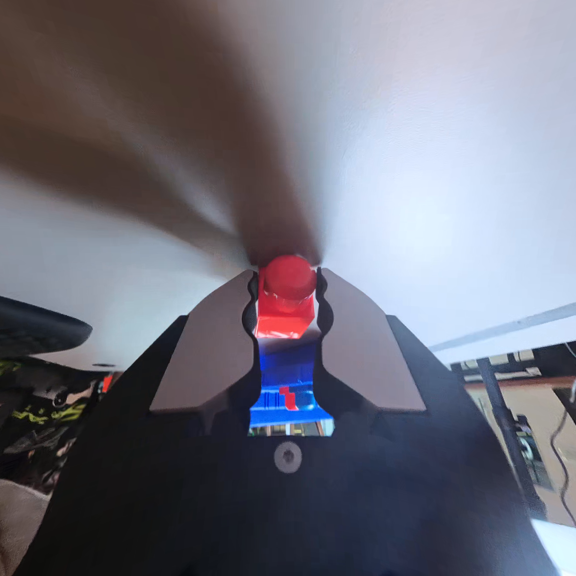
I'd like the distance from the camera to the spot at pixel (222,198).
About 4 inches from the camera.
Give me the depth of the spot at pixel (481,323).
Estimated at 10 inches.
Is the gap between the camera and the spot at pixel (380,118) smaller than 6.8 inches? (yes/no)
Yes
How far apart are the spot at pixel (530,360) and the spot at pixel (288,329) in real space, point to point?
It's about 83 inches.
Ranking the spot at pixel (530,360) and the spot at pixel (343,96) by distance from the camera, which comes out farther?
Looks like the spot at pixel (530,360).
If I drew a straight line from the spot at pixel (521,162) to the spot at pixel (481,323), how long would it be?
Straight line: 9 inches.
